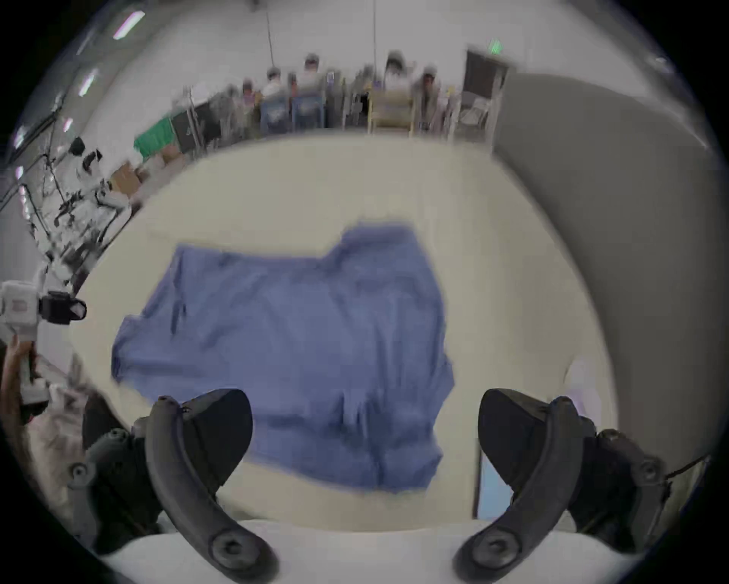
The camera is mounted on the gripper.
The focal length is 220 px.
- Tell me if the point at (183, 235) is nearer to the camera than 1000 millimeters. Write 1 for yes and 0 for no.
= 1
- What is the depth separation between the point at (406, 467) and the point at (447, 185), the farther of the two? (Unit: millimeters)
= 393
- The point at (277, 141) is how far from the camera? (Unit: millimeters)
= 1096
- distance from camera to the point at (265, 469)? (Unit: millimeters)
= 211
- Guess how far the point at (310, 265) is from the lens. (Unit: millimeters)
= 406
- In this picture, how far from the camera is the point at (269, 115)? (Unit: millimeters)
= 2347
